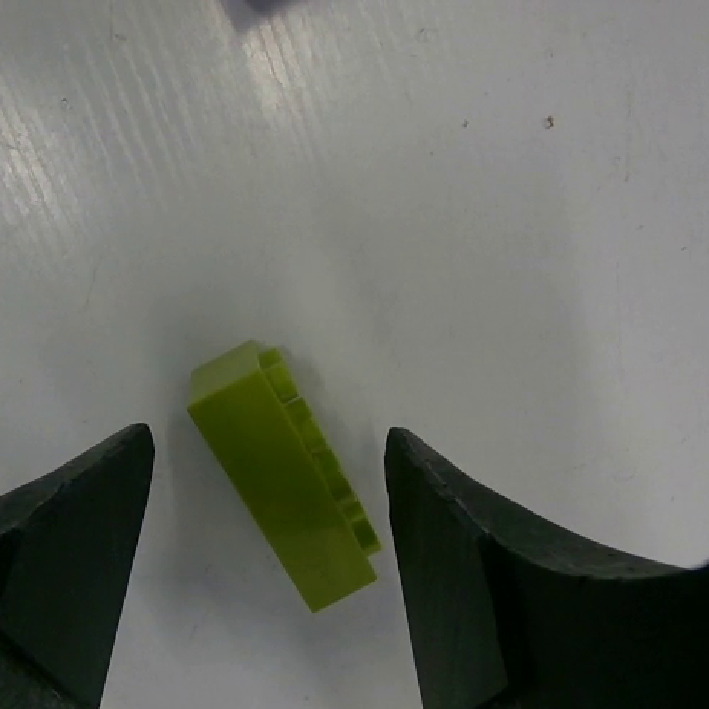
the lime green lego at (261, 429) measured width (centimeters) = 2.4
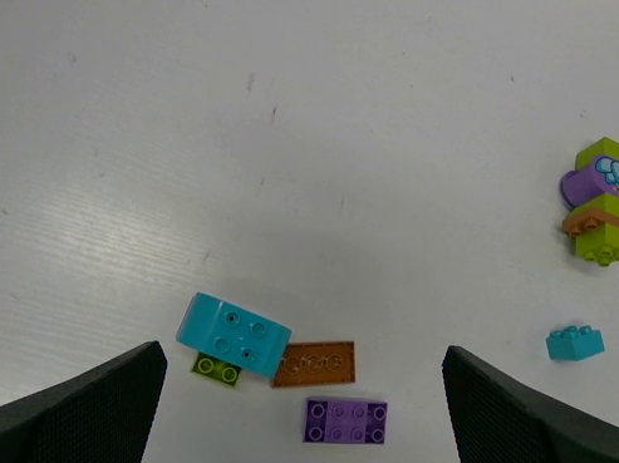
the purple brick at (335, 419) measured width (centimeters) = 3.2
